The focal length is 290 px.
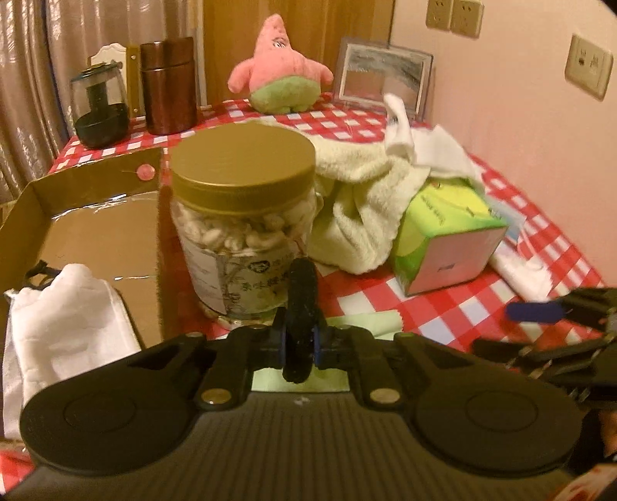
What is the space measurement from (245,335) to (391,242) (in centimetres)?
17.8

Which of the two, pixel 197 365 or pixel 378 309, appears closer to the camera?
pixel 197 365

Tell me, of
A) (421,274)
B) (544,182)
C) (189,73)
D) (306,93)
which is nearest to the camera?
(421,274)

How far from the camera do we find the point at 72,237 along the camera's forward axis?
27.2cm

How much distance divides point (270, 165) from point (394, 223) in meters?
0.13

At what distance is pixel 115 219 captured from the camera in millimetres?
302

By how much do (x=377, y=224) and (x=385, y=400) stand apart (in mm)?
216

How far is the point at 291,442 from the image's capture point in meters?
0.05

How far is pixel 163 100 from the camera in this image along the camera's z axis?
44.9cm

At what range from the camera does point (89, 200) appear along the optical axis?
12.30 inches

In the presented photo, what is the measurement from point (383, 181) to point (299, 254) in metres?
0.11

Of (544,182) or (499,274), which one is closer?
(499,274)

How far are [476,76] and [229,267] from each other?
23.91 inches

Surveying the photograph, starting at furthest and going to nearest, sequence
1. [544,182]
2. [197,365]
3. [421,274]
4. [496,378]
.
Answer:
[544,182]
[421,274]
[197,365]
[496,378]

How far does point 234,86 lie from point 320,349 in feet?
1.81

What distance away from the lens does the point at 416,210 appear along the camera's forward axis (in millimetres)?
216

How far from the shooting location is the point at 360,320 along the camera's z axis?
8.98 inches

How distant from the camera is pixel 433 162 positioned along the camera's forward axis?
233 mm

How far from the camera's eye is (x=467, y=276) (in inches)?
9.95

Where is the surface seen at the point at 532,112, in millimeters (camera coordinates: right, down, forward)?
(414, -235, 348)

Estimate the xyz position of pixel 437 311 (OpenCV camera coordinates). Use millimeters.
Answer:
(126, 63, 239)

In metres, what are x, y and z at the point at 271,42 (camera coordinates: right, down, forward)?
(-0.064, -0.436, 0.508)

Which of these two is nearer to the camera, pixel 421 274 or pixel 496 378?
pixel 496 378
